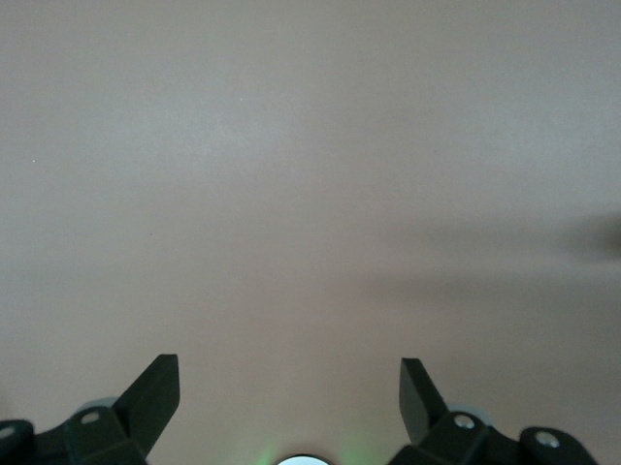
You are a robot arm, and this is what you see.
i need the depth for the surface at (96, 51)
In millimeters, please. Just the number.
598
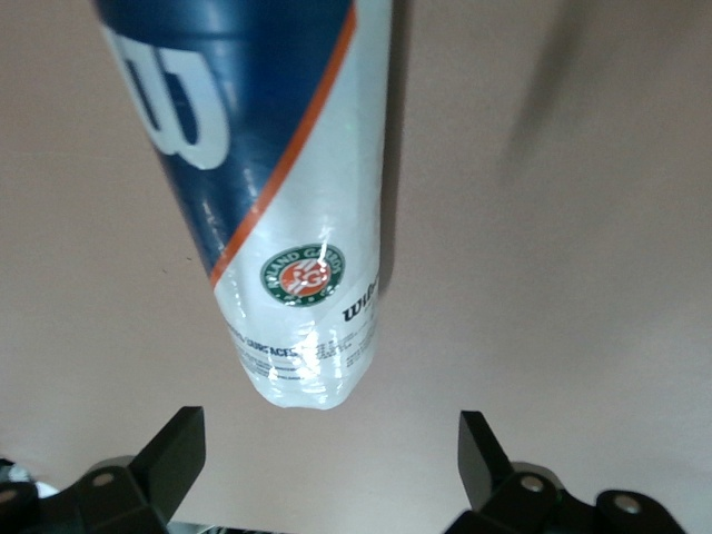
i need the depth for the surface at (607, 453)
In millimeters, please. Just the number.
415
